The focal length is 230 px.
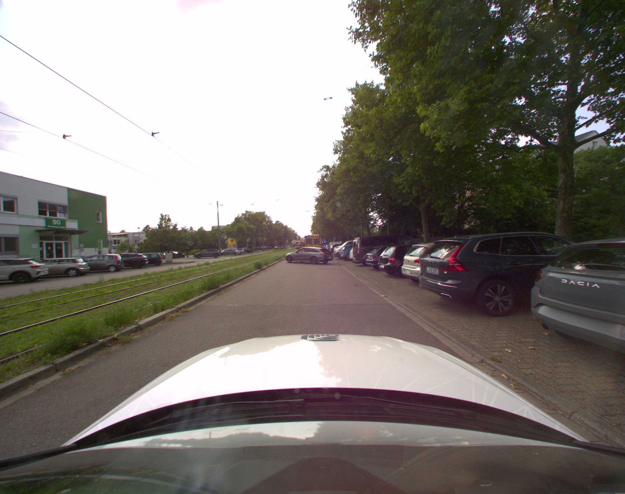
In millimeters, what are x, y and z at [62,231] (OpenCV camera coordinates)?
(-27991, -1563, 25733)

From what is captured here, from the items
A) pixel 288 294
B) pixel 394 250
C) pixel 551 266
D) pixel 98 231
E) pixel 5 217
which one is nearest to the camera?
pixel 551 266

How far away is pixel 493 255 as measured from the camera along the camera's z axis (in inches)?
190

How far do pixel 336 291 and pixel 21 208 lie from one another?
34.5m

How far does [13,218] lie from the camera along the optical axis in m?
22.8

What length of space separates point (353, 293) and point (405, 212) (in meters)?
28.5

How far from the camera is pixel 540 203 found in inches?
631

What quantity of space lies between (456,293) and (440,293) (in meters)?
0.31

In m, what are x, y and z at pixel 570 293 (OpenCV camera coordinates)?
(3.12, 0.58, 2.87)

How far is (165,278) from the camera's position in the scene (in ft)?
40.2

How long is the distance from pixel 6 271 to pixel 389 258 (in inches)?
866

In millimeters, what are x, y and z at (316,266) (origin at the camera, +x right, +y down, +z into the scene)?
(-46, 1539, 17591)

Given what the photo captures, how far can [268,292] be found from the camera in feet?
25.4

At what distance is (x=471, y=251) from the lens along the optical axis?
4855 millimetres

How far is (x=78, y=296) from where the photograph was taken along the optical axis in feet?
26.8

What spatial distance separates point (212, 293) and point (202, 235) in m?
53.1

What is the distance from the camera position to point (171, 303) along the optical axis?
5.63m

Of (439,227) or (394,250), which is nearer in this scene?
(394,250)

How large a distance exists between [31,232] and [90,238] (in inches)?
252

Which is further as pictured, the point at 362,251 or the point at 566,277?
the point at 362,251

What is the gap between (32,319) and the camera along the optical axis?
18.0ft

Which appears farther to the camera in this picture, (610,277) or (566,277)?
(566,277)

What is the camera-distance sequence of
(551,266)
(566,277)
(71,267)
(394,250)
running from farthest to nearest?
1. (71,267)
2. (394,250)
3. (551,266)
4. (566,277)
